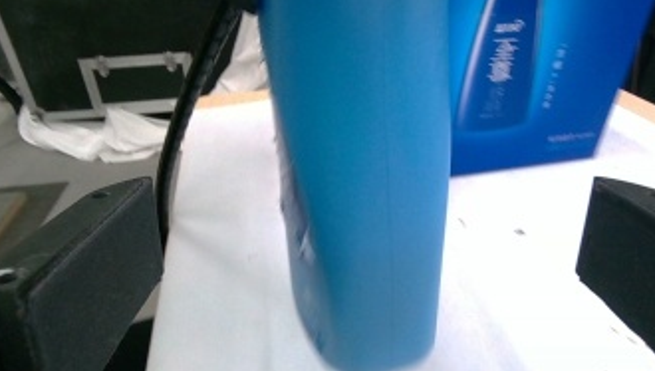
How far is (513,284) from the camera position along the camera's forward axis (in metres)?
0.279

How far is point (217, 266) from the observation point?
302mm

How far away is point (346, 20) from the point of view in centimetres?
10.5

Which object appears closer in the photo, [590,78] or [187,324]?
[187,324]

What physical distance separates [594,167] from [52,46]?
245.2cm

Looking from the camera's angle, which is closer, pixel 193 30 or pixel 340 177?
pixel 340 177

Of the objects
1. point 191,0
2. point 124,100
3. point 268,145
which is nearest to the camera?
point 268,145

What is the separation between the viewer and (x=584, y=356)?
0.236 meters

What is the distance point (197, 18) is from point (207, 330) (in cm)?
213.6

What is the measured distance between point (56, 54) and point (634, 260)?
101.72 inches

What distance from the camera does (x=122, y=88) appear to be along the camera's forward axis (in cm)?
224.6

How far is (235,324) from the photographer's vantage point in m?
0.261

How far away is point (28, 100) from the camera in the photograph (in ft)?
7.408

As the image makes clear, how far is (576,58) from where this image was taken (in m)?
0.342

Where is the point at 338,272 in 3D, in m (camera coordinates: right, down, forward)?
(0.004, 0.029, 0.148)

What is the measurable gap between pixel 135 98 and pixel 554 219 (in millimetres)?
2339

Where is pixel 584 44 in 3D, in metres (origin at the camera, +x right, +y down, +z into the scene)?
(0.205, -0.112, 0.336)
